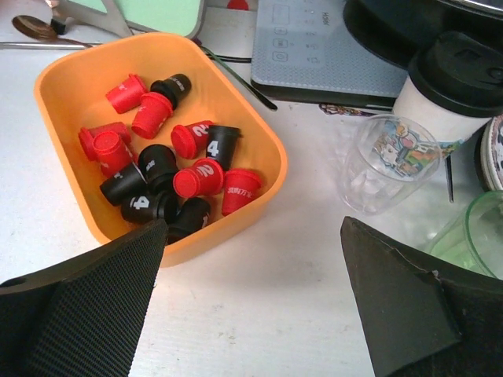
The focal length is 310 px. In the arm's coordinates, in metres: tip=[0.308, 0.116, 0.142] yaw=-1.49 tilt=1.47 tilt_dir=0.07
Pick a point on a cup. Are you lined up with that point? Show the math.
Cup: pixel (394, 155)
Where the gripper would land if lowered vertically: (242, 299)
Offset right in the image ≈ 0.149 m
Offset up in the image ≈ 0.132 m
Image right, in the arm's axes = (cos(yaw), sin(yaw)) = (cos(-1.49), sin(-1.49)) = (0.081, -0.997)
Image up, in the arm's axes = (-sin(yaw), cos(yaw)) = (0.997, 0.081)
Move = offset right × image right + offset up × image up = 0.149 × (0.081, -0.997) + 0.132 × (0.997, 0.081) = (0.144, -0.138) m
Goal = tip + move = (0.308, 0.116) + (0.144, -0.138) = (0.452, -0.022) m
Length of the move = √(0.144² + (-0.138)²) = 0.199 m
Lined up (within 0.02 m)? 0.199 ≥ 0.02, so no
